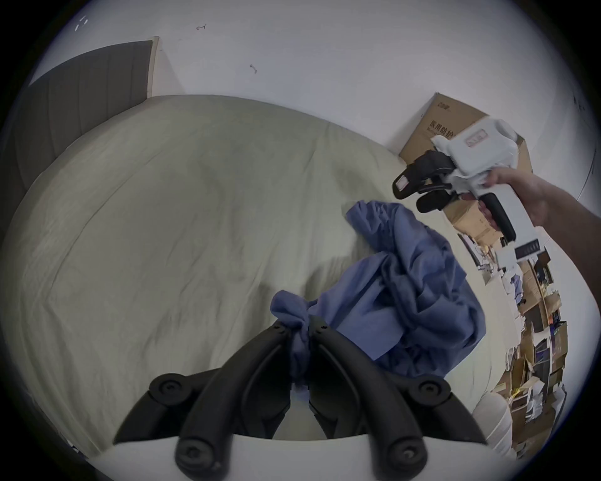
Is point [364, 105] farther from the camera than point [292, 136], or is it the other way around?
point [364, 105]
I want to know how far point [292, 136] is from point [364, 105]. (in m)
approximately 0.602 meters
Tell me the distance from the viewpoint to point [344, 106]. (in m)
approximately 0.723 meters
